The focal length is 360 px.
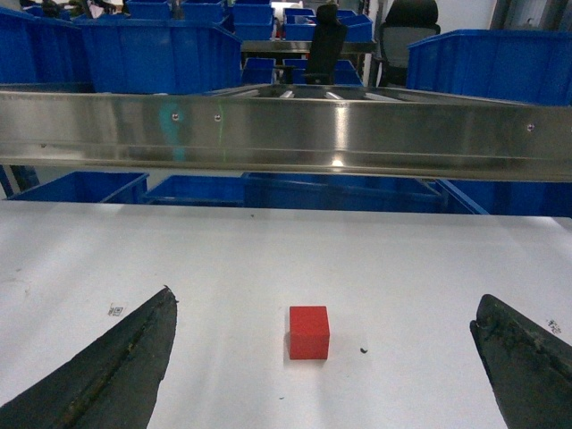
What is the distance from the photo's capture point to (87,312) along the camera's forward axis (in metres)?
0.382

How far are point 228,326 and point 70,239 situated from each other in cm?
28.9

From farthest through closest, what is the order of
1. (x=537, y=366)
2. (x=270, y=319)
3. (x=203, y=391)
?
(x=270, y=319) → (x=203, y=391) → (x=537, y=366)

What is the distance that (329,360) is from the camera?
0.334 meters

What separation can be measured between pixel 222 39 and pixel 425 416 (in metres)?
1.034

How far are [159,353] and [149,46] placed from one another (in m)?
1.004

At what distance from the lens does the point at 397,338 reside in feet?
1.184

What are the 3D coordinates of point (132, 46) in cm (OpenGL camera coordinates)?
(-40.9, 44.7, -90.7)

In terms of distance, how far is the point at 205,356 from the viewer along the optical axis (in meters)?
0.335

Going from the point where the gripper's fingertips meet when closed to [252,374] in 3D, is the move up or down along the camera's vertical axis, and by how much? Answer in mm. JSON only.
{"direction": "down", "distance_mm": 113}

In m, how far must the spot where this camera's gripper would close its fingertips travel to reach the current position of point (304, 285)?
0.330

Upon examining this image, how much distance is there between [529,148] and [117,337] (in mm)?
573

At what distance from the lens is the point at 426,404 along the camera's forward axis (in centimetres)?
29.9

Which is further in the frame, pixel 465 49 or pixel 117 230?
pixel 465 49

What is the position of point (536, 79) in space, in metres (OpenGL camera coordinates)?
(0.628, 0.370, -0.929)

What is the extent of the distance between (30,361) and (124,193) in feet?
3.753

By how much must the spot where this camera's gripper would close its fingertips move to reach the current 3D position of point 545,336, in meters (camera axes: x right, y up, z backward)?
(0.048, -0.003, 0.020)

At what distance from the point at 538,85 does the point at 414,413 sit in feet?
3.226

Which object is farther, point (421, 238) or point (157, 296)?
point (421, 238)

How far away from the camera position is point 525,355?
0.080 metres

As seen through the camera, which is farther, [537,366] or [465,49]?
[465,49]

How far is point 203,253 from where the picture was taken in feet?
1.558

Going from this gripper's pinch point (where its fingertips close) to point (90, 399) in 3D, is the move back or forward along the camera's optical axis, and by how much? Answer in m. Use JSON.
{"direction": "back", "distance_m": 0.037}

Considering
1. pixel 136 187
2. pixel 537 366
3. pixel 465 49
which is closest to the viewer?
pixel 537 366

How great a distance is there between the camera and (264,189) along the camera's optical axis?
84.4 centimetres

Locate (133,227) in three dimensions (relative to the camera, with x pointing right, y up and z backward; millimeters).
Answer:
(-235, -7, -526)

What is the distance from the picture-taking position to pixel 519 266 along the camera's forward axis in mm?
474
